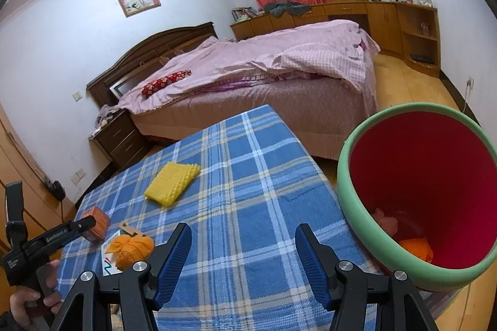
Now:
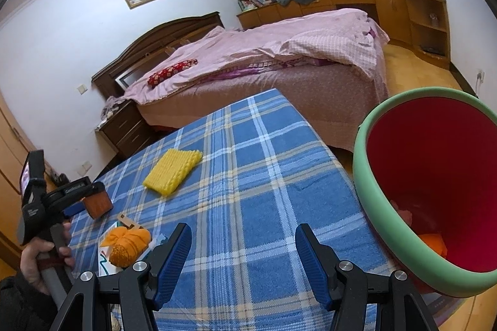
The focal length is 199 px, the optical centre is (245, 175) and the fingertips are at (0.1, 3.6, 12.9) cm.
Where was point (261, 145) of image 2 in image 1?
[255, 160]
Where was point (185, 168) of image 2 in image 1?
[184, 181]
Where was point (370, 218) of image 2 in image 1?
[351, 225]
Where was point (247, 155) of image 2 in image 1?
[242, 169]
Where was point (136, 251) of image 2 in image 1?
[141, 257]
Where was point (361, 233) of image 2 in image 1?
[343, 237]
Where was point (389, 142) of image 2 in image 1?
[373, 155]
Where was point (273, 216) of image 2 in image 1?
[266, 224]
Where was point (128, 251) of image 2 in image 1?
[134, 257]
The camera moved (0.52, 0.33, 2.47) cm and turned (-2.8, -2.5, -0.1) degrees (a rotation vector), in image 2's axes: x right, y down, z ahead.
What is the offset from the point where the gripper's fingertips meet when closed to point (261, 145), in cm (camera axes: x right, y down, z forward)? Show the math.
In image 1: (255, 160)
Lens distortion: small
Corrected for the turn = (255, 160) rotated by (2.8, 2.5, 0.1) degrees = (264, 150)
Shift in y = 150 - 145 = 5 px, too small to triangulate
Estimated depth ~ 25.0 cm
Right of the camera = (x - centre x) * depth / focal length = (261 - 245) * 25.0 / 199 = 2.0 cm
Down from the camera = (y - centre y) * depth / focal length = (145 - 175) * 25.0 / 199 = -3.8 cm
Offset = (right, down, depth) - fingertips = (2.0, -3.8, 25.0) - (0.1, 3.6, 12.9) = (1.9, -7.4, 12.1) cm
Would the fingertips close on that exact spot? no
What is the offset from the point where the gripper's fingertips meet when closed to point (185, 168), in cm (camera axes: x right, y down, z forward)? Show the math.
In image 1: (184, 181)
Lens distortion: small
Corrected for the turn = (184, 181) rotated by (2.8, 2.5, 0.1) degrees = (193, 171)
Shift in x = 193 - 185 = 8 px, too small to triangulate
Estimated depth ~ 26.0 cm
Right of the camera ~ -8.1 cm
Down from the camera ~ -0.9 cm
Offset = (right, down, depth) - fingertips = (-8.1, -0.9, 26.0) - (0.1, 3.6, 12.9) = (-8.2, -4.5, 13.1) cm
Would the fingertips close on that exact spot? no
